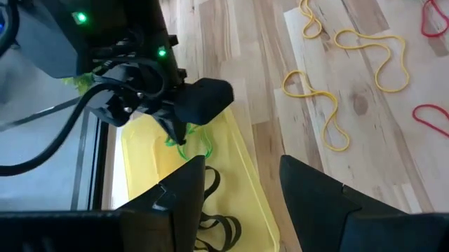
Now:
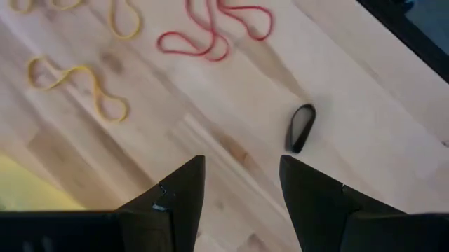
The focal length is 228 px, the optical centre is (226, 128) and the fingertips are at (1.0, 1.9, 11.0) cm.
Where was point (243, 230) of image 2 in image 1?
out of view
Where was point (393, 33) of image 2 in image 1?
out of view
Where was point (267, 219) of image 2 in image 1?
out of view
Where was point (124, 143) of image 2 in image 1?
[329, 171]
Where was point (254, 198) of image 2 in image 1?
out of view
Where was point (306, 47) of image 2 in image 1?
out of view
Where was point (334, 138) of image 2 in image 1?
out of view
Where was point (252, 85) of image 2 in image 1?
out of view
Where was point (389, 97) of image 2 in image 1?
out of view
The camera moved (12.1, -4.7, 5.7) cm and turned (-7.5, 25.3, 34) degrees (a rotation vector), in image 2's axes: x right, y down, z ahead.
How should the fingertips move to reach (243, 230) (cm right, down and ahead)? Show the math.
In image 1: out of view, so can't triangulate
Depth ≈ 26.5 cm
Right of the camera ≈ 2.1 cm
Down from the camera ≈ 12.0 cm
From the fingertips = (right, down, depth) - fingertips = (2.1, 12.0, 26.5) - (1.0, 1.9, 11.0) = (1.1, 10.1, 15.5) cm
Between the fingers? no
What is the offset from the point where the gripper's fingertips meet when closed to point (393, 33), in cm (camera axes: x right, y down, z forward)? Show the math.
In image 1: out of view, so can't triangulate
Depth ≈ 25.7 cm
Right of the camera ≈ 19.2 cm
Down from the camera ≈ -10.9 cm
From the fingertips = (right, down, depth) - fingertips = (19.2, -10.9, 25.7) - (1.0, 1.9, 11.0) = (18.2, -12.8, 14.7) cm
Between the fingers? no
